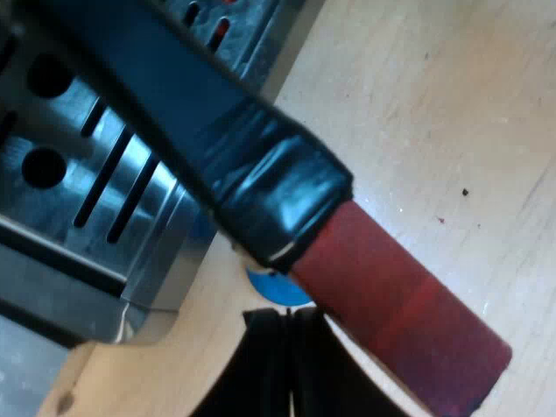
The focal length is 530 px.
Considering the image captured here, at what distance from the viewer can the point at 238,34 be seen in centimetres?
24.9

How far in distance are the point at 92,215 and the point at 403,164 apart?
175mm

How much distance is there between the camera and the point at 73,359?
279 mm

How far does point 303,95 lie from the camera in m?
0.309

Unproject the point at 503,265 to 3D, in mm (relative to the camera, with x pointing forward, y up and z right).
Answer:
(309, -34, 131)

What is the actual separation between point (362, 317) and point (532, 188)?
0.244 m

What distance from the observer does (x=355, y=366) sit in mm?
86

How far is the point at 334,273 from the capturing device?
4.57 inches

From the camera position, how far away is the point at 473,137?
317 millimetres

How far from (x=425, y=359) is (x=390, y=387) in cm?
19.3

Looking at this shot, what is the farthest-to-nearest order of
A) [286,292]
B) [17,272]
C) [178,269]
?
[286,292]
[178,269]
[17,272]

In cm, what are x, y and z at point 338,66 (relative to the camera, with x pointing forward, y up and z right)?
(31.4, 8.3, 3.5)

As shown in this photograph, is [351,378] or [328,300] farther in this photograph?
[328,300]

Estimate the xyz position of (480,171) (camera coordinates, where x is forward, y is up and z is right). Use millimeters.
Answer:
(315, 22, 119)

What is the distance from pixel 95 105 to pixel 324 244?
160mm

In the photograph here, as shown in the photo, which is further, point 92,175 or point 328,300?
point 92,175

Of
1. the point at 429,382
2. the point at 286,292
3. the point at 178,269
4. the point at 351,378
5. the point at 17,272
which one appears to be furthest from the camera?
the point at 286,292

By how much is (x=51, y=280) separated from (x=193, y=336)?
0.086 m

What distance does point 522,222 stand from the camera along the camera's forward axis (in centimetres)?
31.4

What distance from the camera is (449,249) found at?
30.7 cm

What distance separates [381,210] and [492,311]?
0.087 metres

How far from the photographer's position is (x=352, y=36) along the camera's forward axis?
31.7 cm

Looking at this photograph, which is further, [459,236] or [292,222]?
[459,236]
